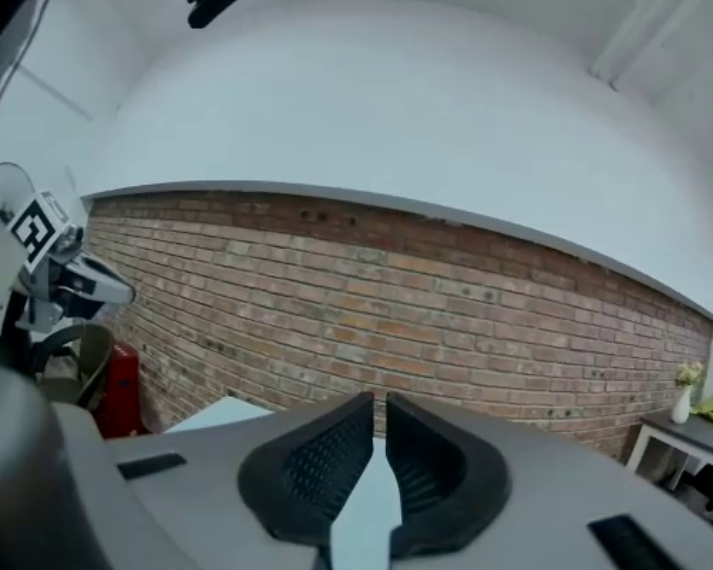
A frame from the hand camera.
Question: distance camera the long brick wall seen at (467, 316)
A rough figure will do.
Answer: 0.68 m

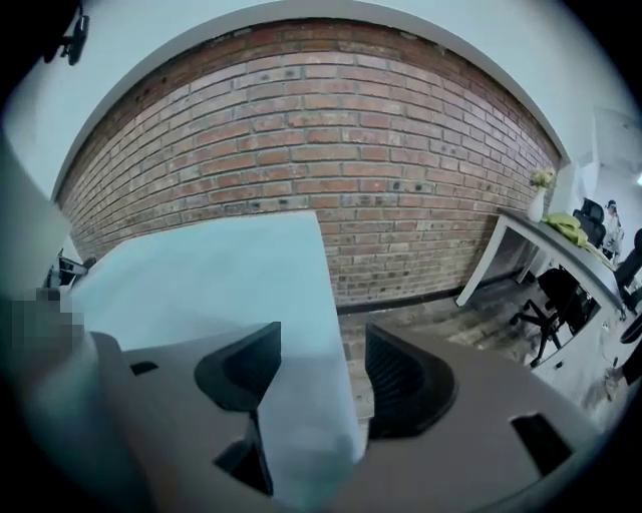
Question: distance camera point (455, 193)
A rough figure will do.
Answer: 0.56 m

